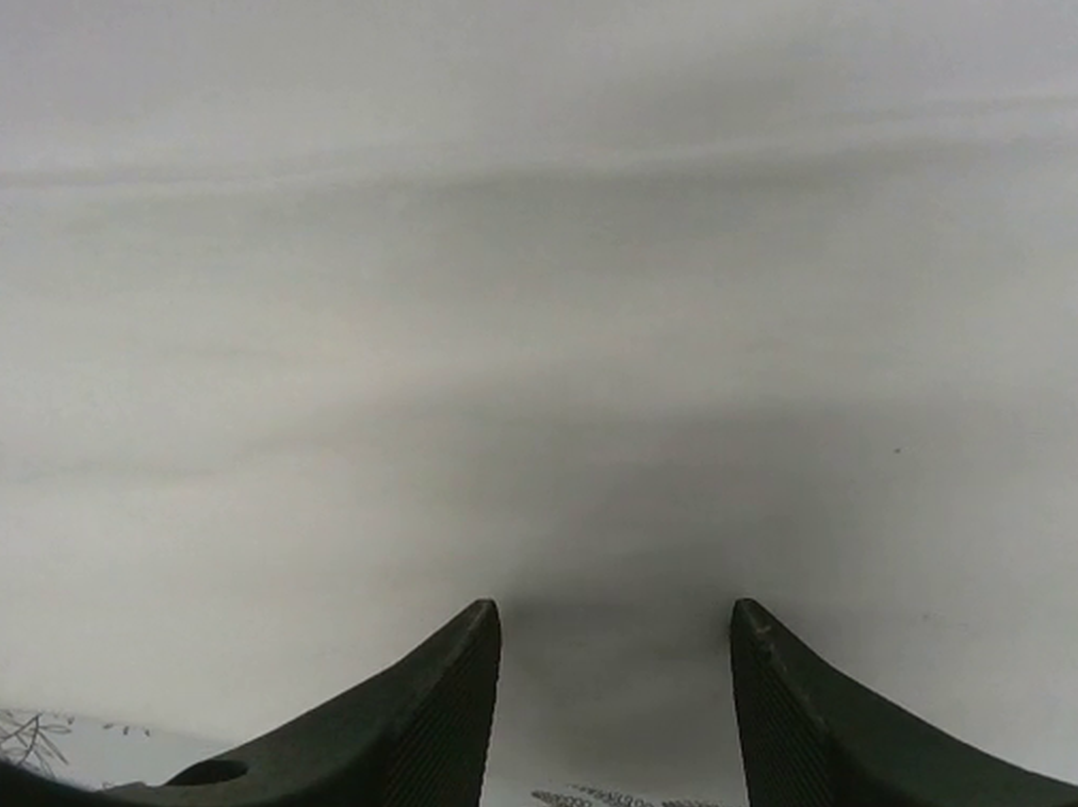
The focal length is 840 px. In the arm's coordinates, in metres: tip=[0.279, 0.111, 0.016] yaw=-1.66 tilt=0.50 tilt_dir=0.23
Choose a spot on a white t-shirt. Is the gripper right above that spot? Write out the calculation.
White t-shirt: pixel (872, 314)
Where the gripper would land: (619, 604)
Offset right in the image ≈ 0.039 m
Offset up in the image ≈ 0.054 m
Image right, in the arm's axes = (cos(yaw), sin(yaw)) = (cos(-1.66), sin(-1.66)) = (-0.089, -0.996)
Image up, in the arm's axes = (-sin(yaw), cos(yaw)) = (0.996, -0.089)
Move = offset right · image right + offset up · image up = 0.039 · (-0.089, -0.996) + 0.054 · (0.996, -0.089) = (0.050, -0.044) m
Target = tip + move = (0.279, 0.111) + (0.050, -0.044) = (0.329, 0.067) m
Distance to move = √(0.050² + (-0.044)²) = 0.067 m
Lined up (within 0.02 m)? 0.067 ≥ 0.02, so no
